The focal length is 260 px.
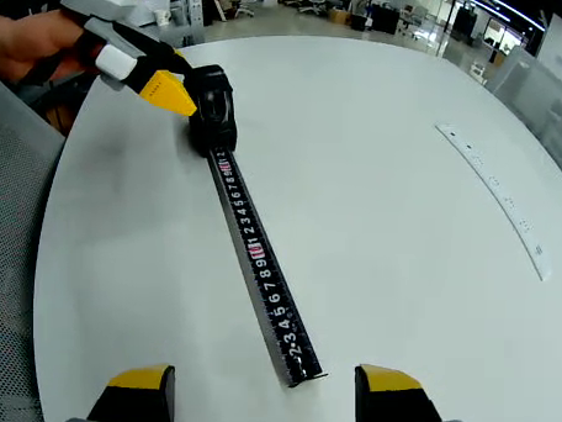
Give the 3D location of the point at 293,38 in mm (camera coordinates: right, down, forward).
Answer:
(42, -437, 559)

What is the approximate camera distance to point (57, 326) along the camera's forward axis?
0.482ft

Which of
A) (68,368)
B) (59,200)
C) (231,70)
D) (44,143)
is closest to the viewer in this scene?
(68,368)

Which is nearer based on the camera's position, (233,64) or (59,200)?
(59,200)

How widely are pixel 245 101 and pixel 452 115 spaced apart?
39.2cm

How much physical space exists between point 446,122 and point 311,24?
423.9 centimetres

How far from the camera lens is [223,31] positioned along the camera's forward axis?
3.06 m

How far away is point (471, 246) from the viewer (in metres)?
0.23

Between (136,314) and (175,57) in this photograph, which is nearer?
(136,314)

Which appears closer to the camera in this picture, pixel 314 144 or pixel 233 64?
pixel 314 144

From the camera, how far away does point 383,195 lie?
25.5 centimetres

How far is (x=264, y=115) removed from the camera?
323mm

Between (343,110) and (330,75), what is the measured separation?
12.5cm

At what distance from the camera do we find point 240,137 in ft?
0.96

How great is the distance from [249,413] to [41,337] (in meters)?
0.20

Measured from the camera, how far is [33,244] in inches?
8.12

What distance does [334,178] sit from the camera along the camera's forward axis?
262mm

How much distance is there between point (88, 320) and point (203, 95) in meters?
0.23

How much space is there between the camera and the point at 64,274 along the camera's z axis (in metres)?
0.18

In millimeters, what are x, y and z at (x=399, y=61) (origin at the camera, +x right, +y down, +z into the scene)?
(319, -406, 563)

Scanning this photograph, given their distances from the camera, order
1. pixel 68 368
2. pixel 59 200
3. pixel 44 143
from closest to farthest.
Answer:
pixel 68 368 < pixel 59 200 < pixel 44 143

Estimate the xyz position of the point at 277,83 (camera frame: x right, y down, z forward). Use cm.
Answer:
(-0.1, -20.5, 38.5)
